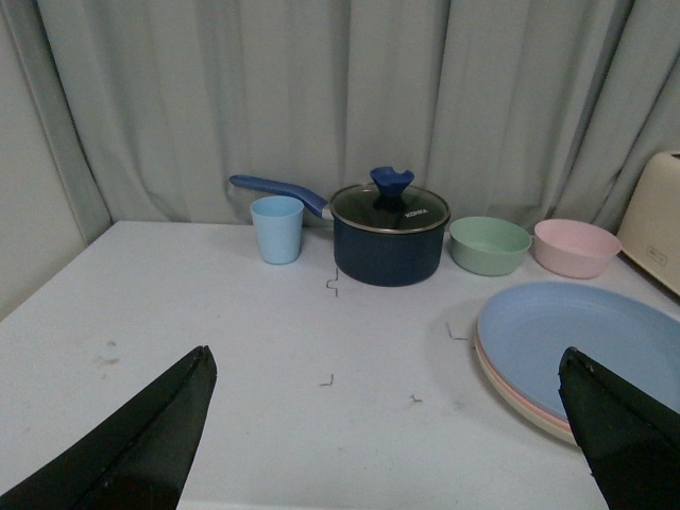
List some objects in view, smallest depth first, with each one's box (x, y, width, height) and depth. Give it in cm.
blue plate: [478, 283, 202, 138], 49.7 cm
dark blue saucepan: [230, 167, 220, 120], 53.2 cm
light blue cup: [251, 196, 53, 69], 58.0 cm
gray curtain: [39, 0, 641, 231], 60.5 cm
cream toaster: [617, 151, 63, 144], 61.1 cm
pink bowl: [534, 219, 88, 60], 67.6 cm
gray curtain: [0, 0, 110, 243], 68.1 cm
green bowl: [449, 217, 82, 59], 68.5 cm

